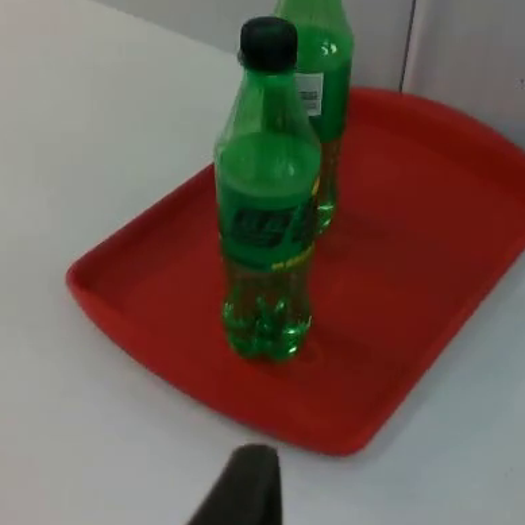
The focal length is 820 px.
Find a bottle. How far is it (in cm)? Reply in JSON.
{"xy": [267, 150], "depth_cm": 44.5}
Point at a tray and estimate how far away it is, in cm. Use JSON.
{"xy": [444, 203], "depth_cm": 68.9}
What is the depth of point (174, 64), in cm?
81.5
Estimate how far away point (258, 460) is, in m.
0.11
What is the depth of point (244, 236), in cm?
48.2
